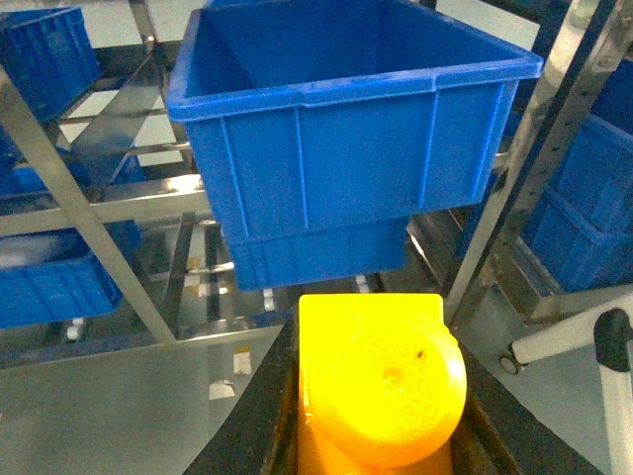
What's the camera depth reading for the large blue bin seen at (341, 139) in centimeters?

Roughly 38.7 centimeters

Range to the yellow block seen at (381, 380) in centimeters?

Roughly 6.8 centimeters

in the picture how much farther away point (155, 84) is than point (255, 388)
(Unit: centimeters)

Roughly 95.4 centimeters

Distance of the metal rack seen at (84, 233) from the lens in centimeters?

Roughly 59.1 centimeters

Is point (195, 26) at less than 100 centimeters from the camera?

Yep

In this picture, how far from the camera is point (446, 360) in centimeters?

Roughly 6.7 centimeters

